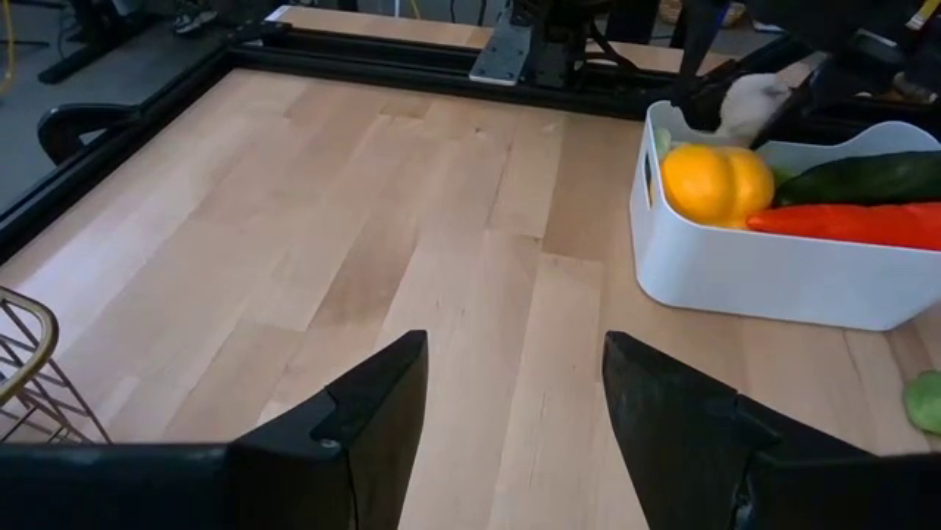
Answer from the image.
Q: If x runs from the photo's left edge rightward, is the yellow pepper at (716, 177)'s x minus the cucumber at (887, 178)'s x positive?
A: No
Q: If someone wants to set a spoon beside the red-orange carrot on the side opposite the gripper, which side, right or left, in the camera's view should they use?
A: Right
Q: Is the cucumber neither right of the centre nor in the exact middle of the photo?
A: No
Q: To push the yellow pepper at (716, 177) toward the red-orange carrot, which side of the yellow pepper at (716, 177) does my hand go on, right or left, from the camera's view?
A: Left
